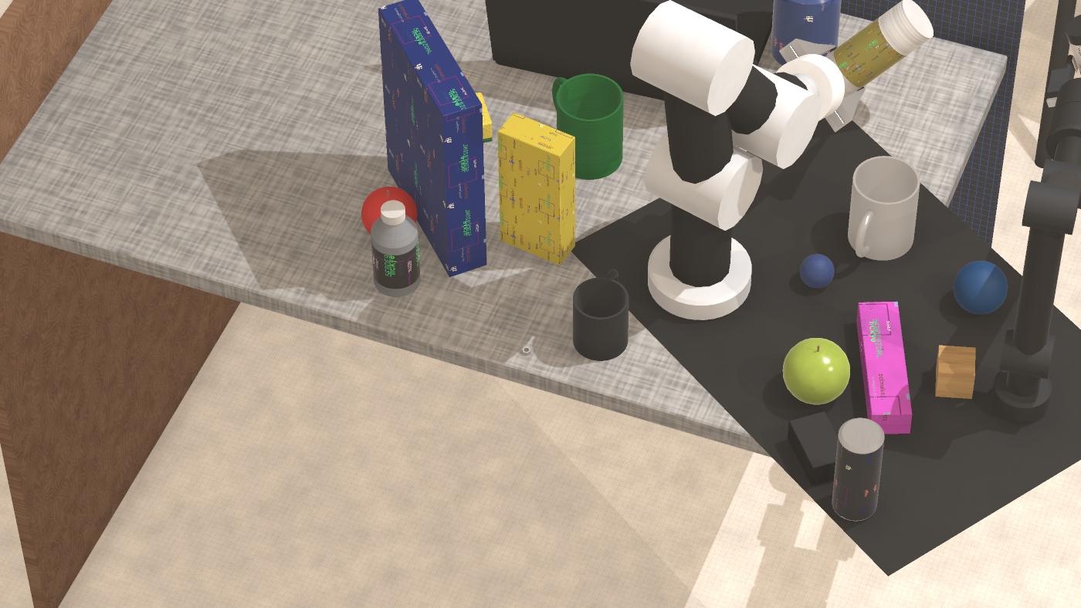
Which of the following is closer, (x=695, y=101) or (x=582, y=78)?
(x=695, y=101)

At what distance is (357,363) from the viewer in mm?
5230

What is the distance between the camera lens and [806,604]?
491.2 centimetres

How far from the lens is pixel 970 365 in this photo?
13.115ft

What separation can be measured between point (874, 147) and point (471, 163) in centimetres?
58.7

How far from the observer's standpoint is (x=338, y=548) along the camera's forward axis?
498.7cm

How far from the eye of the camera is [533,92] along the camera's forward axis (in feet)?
14.348

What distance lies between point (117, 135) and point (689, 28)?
2.987 ft

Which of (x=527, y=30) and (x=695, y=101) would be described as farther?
(x=527, y=30)

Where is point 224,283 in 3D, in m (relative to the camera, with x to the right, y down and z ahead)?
(-0.396, -0.026, 4.156)

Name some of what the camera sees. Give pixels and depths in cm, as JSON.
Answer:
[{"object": "can", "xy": [858, 469], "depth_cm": 382.1}, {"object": "box", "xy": [434, 135], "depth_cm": 400.7}]

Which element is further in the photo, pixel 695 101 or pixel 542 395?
pixel 542 395

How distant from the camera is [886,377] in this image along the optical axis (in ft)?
13.103

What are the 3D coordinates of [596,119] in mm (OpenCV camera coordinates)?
(71, -233, 4190)

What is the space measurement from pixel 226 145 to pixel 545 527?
3.204 feet

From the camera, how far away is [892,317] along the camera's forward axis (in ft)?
13.312

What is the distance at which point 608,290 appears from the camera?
4.063m

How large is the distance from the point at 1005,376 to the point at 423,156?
0.759 m
